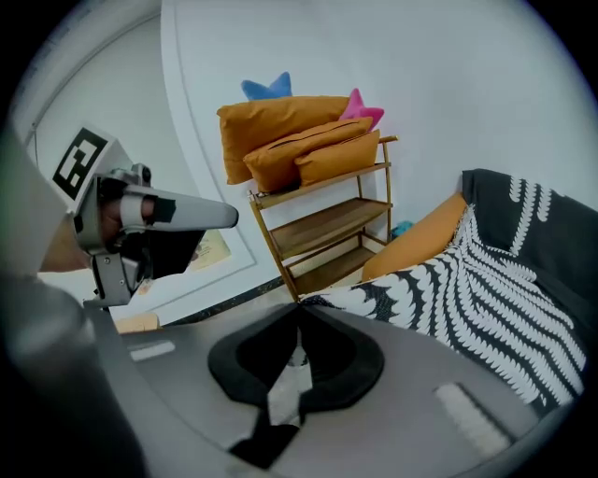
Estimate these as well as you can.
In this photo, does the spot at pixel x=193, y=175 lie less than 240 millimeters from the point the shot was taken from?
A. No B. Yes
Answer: A
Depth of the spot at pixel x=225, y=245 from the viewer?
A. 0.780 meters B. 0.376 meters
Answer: A
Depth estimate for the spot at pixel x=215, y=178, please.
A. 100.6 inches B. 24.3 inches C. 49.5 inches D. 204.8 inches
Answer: B
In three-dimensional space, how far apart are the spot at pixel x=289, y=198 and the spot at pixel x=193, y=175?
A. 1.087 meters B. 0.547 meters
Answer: B
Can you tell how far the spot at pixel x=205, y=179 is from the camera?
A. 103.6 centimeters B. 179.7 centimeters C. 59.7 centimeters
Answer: C
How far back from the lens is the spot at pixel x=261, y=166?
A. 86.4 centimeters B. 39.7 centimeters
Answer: B
